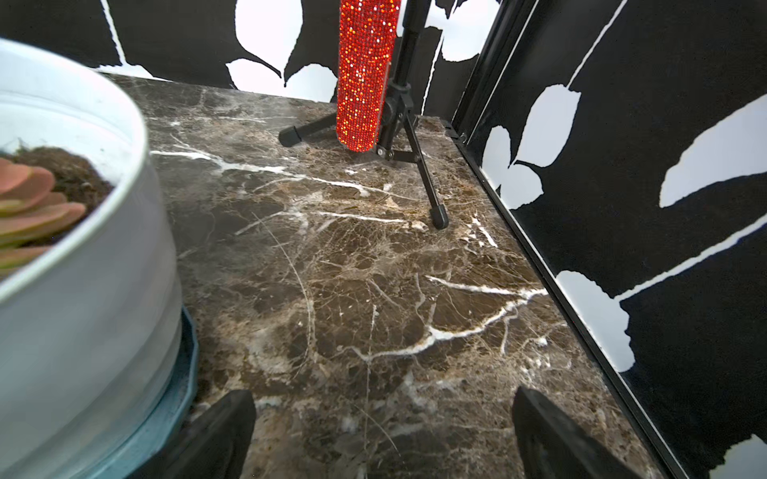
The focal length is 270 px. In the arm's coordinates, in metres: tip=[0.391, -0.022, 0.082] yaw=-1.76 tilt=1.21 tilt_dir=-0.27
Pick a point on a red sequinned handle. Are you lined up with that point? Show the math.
Red sequinned handle: pixel (365, 74)
Spot straight below the gripper: (355, 438)
Gap right in the image ≈ -0.019 m (measured parallel to the ground, though from here the point appears right of the landing spot)
Gap up in the image ≈ 0.186 m
Image right, in the arm's axes = (cos(yaw), sin(yaw)) = (cos(-1.76), sin(-1.76)) = (-0.188, -0.982)
Image up, in the arm's axes = (-sin(yaw), cos(yaw)) = (0.982, -0.188)
Move = gap right · image right + gap up · image up = -0.019 · (-0.188, -0.982) + 0.186 · (0.982, -0.188) = (0.186, -0.016) m
New position = tip + move = (0.391, -0.022) + (0.186, -0.016) = (0.577, -0.038) m
Distance to move = √(0.186² + (-0.016)²) = 0.187 m
Lined up (within 0.02 m)? 0.187 ≥ 0.02, so no
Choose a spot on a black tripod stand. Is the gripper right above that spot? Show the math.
Black tripod stand: pixel (427, 179)
Spot straight below the gripper: (355, 438)
Gap right in the image ≈ 0.053 m
Gap up in the image ≈ 0.193 m
Image right, in the arm's axes = (cos(yaw), sin(yaw)) = (cos(-1.76), sin(-1.76)) = (-0.188, -0.982)
Image up, in the arm's axes = (-sin(yaw), cos(yaw)) = (0.982, -0.188)
Move = gap right · image right + gap up · image up = 0.053 · (-0.188, -0.982) + 0.193 · (0.982, -0.188) = (0.180, -0.088) m
New position = tip + move = (0.391, -0.022) + (0.180, -0.088) = (0.571, -0.110) m
Distance to move = √(0.180² + (-0.088)²) = 0.200 m
Lined up (within 0.02 m)? 0.200 ≥ 0.02, so no
